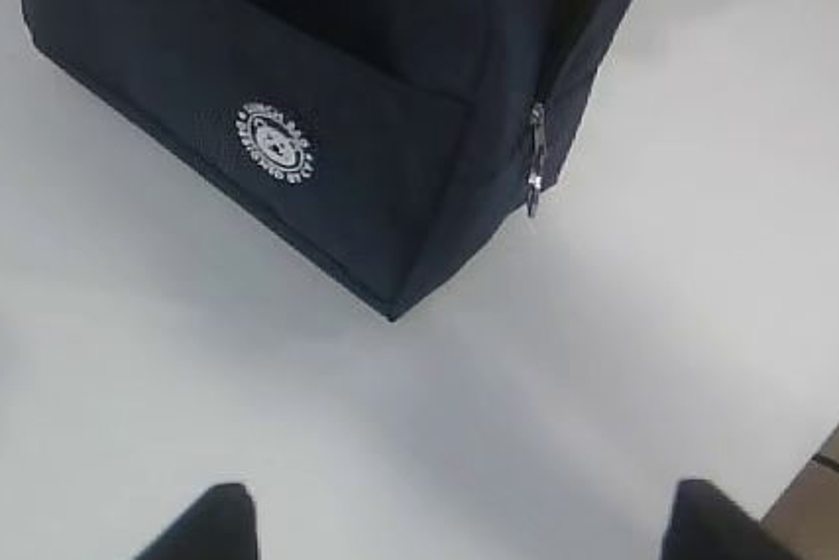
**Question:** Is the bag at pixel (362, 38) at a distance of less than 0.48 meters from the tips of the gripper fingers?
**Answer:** yep

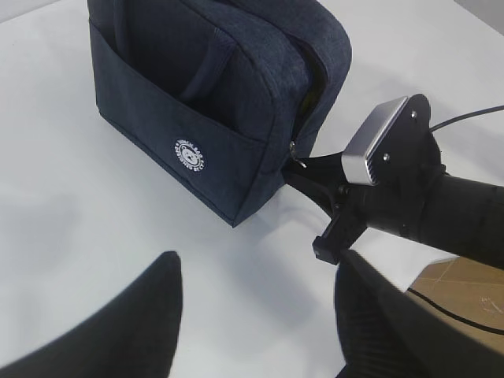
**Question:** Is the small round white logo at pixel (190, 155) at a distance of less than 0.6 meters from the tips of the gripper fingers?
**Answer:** yep

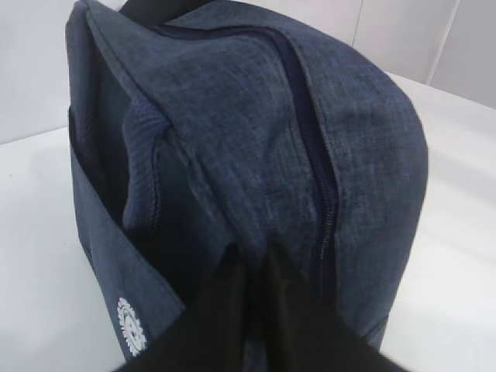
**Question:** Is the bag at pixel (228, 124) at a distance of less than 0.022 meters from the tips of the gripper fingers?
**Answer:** nope

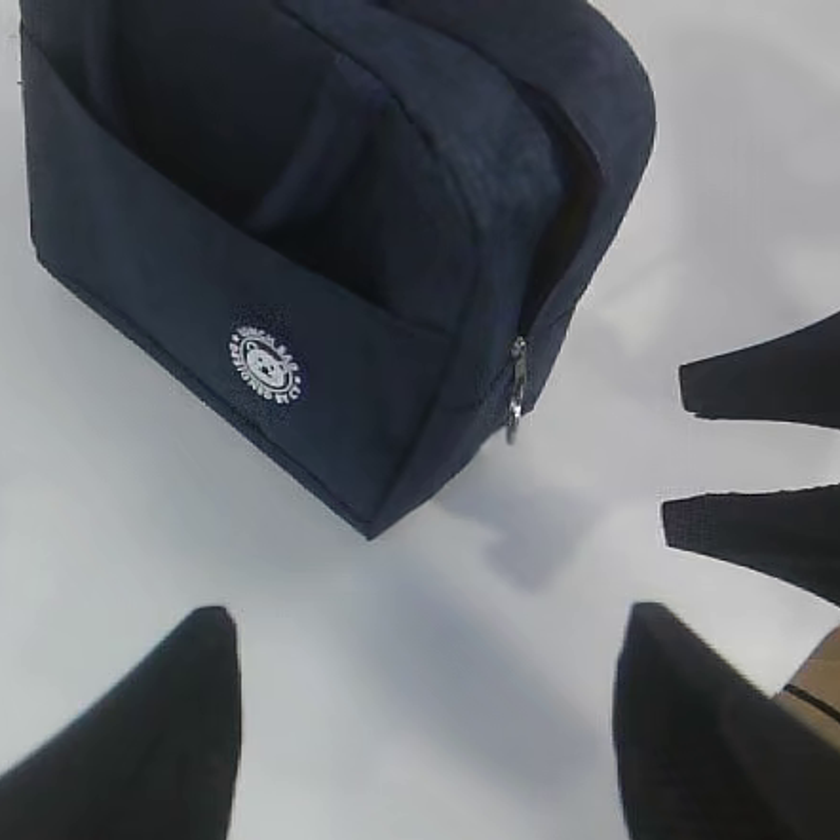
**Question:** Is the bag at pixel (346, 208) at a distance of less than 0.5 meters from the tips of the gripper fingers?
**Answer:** yep

